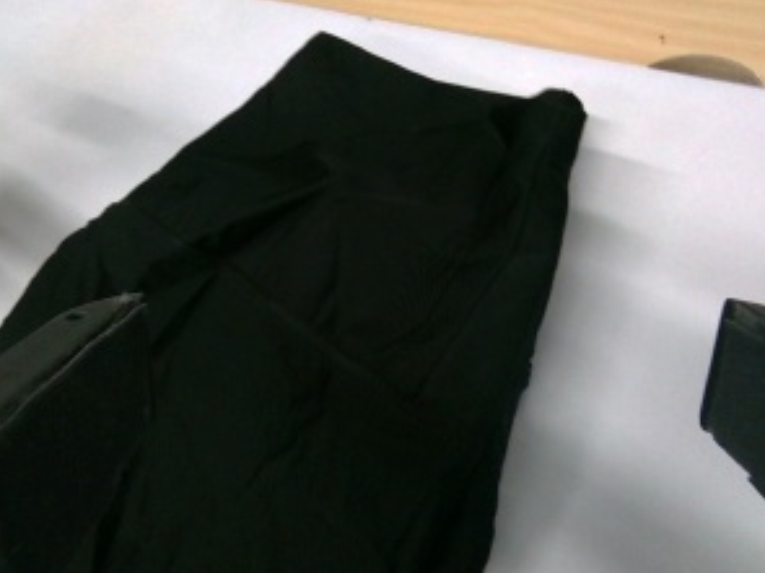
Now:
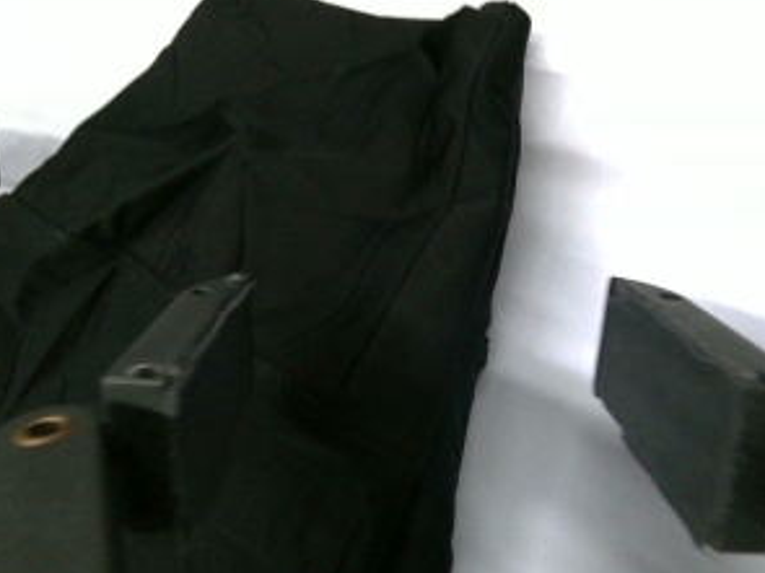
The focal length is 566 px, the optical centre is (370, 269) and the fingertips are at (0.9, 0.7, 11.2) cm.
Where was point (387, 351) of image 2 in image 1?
[457, 363]
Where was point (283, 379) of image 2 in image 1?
[372, 378]
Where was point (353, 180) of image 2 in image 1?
[430, 224]
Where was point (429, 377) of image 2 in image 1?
[488, 388]
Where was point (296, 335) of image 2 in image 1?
[379, 344]
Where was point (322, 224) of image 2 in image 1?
[404, 257]
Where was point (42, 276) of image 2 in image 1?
[156, 274]
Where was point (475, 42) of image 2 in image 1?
[542, 127]
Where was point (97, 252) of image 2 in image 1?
[201, 260]
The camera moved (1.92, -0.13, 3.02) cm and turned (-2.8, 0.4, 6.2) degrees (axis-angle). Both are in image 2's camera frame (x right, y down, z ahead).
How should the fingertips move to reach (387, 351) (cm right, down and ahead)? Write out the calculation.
In image 1: (457, 363)
Lens distortion: small
With the camera's turn undone = (457, 363) rotated by (2.8, -0.4, -6.2) degrees = (460, 325)
Parallax in x = 460 − 387 = 73 px
Pixels from centre = 460 − 370 = 90 px
Depth = (focal length × move right − pixels from centre × move ahead) / parallax = (566 × 1.92 − 90 × 3.02) / 73 = (1086.72 − 271.8) / 73 = 814.92 / 73 = 11.2 cm
Right of the camera = (x − centre x) × depth / focal length = (387 − 370) × 11.2 / 566 = 0.3 cm
Down from the camera = (y − centre y) × depth / focal length = (351 − 269) × 11.2 / 566 = 1.6 cm
From the fingertips = (right, down, depth) − fingertips = (0.3, 1.6, 11.2) − (0.9, 0.7, 11.2) = (-0.6, 0.9, 0.0) cm
Between the fingers? yes
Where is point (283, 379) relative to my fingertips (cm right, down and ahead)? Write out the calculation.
In image 1: (372, 378)
Lens distortion: small
With the camera's turn undone = (372, 378) rotated by (2.8, -0.4, -6.2) degrees = (378, 349)
Parallax in x = 378 − 283 = 95 px
Pixels from centre = 378 − 370 = 8 px
Depth = (focal length × move right − pixels from centre × move ahead) / parallax = (566 × 1.92 − 8 × 3.02) / 95 = (1086.72 − 24.16) / 95 = 1062.56 / 95 = 11.2 cm
Right of the camera = (x − centre x) × depth / focal length = (283 − 370) × 11.2 / 566 = -1.7 cm
Down from the camera = (y − centre y) × depth / focal length = (379 − 269) × 11.2 / 566 = 2.2 cm
From the fingertips = (right, down, depth) − fingertips = (-1.7, 2.2, 11.2) − (0.9, 0.7, 11.2) = (-2.6, 1.5, 0.0) cm
Between the fingers? maybe
